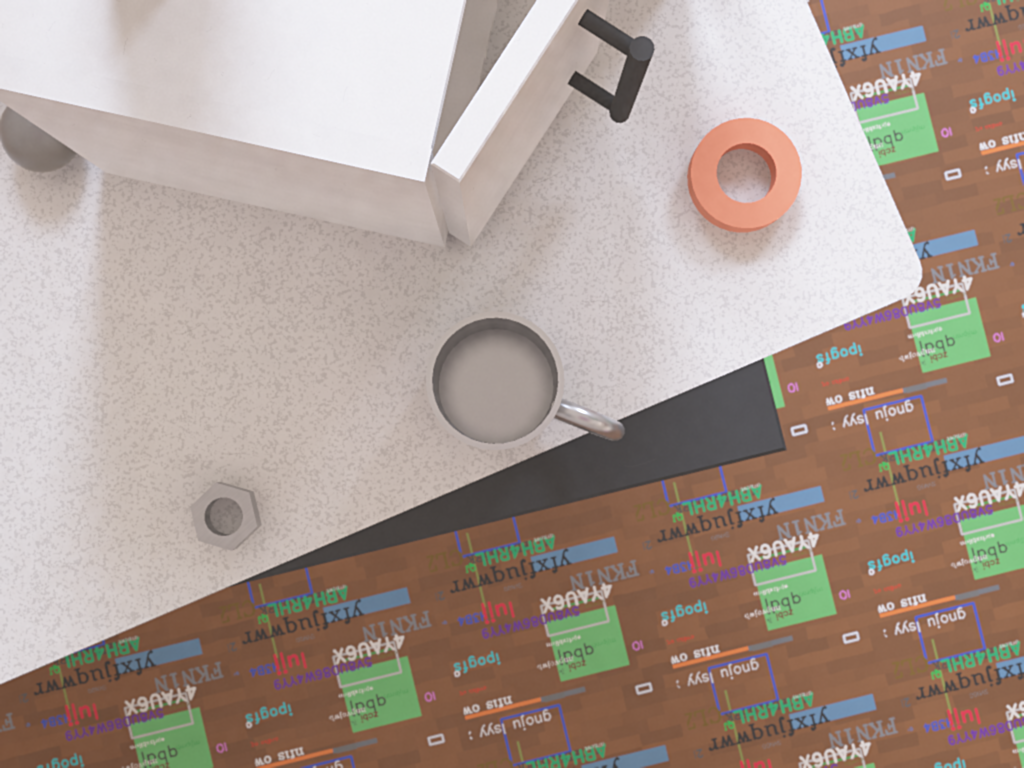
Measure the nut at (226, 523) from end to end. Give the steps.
Physical span ≈ 3.6 cm
Endpoints: (217, 482), (233, 549)
Span in pixels = √((233 - 217)² + (549 - 482)²) = 69 px
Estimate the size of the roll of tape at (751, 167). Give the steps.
Physical span ≈ 6.2 cm
Endpoints: (703, 216), (785, 134)
Span in pixels = √((785 - 703)² + (216 - 134)²) = 116 px
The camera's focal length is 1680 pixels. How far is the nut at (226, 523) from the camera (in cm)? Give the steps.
Depth = focal length · physical span / span in pixels = 1680 · 3.6 / 69 = 87.7 cm
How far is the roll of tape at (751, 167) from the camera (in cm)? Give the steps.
Depth = focal length · physical span / span in pixels = 1680 · 6.2 / 116 = 89.8 cm
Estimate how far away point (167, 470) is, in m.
0.91
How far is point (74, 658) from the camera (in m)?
1.59
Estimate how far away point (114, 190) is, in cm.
91.1
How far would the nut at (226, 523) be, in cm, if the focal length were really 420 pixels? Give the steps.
Depth = focal length · physical span / span in pixels = 420 · 3.6 / 69 = 21.9 cm
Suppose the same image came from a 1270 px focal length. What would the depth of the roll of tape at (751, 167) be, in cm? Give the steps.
Depth = focal length · physical span / span in pixels = 1270 · 6.2 / 116 = 67.9 cm
